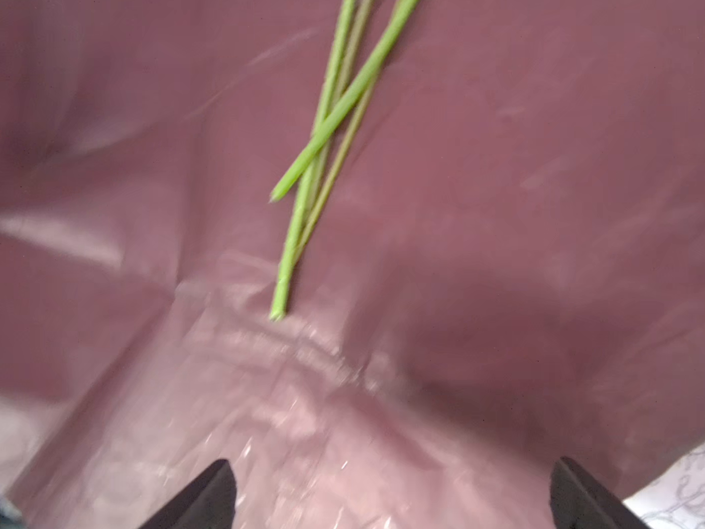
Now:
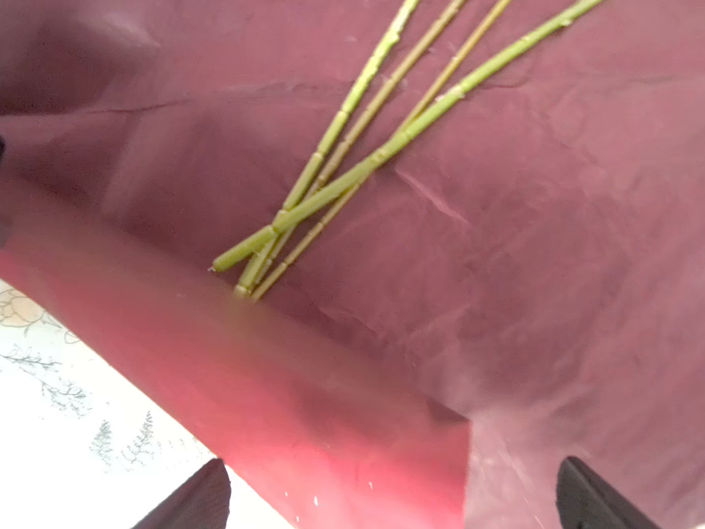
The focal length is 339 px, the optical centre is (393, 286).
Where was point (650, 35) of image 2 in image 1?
out of view
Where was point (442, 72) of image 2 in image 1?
out of view
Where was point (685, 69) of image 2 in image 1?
out of view
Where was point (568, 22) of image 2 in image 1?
out of view
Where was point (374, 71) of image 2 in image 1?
out of view
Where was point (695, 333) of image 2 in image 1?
out of view
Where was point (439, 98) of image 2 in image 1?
out of view
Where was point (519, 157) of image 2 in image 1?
out of view
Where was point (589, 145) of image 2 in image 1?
out of view
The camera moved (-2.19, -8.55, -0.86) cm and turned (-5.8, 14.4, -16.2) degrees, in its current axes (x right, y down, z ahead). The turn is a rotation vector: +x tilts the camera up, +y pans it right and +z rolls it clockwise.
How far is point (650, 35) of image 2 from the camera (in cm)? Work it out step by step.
Match in image 1: out of view, so can't triangulate
Depth ≈ 18.5 cm
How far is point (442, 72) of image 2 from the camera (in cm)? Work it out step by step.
Match in image 1: out of view, so can't triangulate
Depth ≈ 17.0 cm
